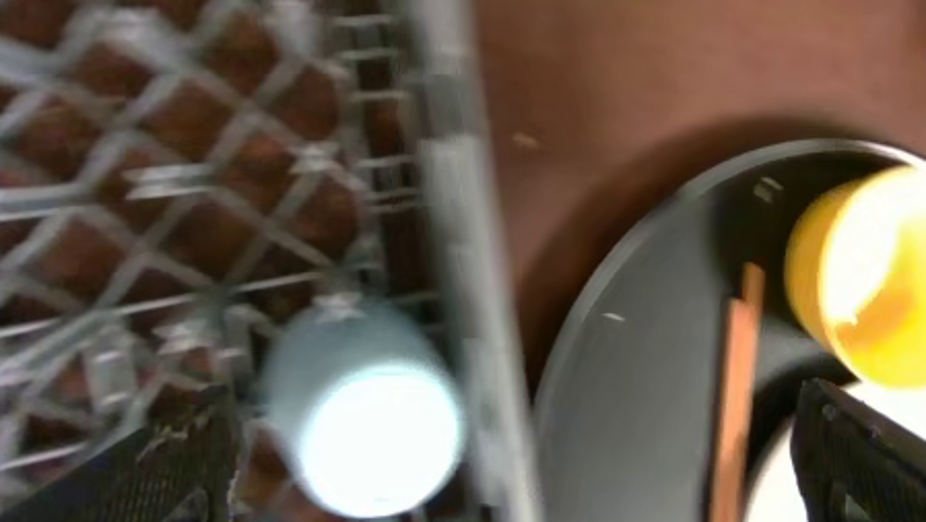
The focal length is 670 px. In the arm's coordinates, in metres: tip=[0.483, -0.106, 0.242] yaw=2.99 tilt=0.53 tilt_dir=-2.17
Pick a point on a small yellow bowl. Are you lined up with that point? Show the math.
Small yellow bowl: pixel (896, 273)
Where the gripper would land: (399, 260)
Gap right in the picture ~ 0.294 m
Gap up in the picture ~ -0.013 m
Picture right, in the arm's axes = (cos(yaw), sin(yaw)) = (cos(2.99), sin(2.99)) = (-0.989, 0.151)
Picture up, in the arm's axes = (-sin(yaw), cos(yaw)) = (-0.151, -0.989)
Move = gap right * picture right + gap up * picture up = 0.294 * (-0.989, 0.151) + (-0.013) * (-0.151, -0.989) = (-0.289, 0.057) m
Target = tip + move = (0.483, -0.106) + (-0.289, 0.057) = (0.194, -0.049) m
Length of the move = sqrt((-0.289)**2 + 0.057**2) = 0.295 m
Lined up (within 0.02 m)? 0.295 >= 0.02, so no
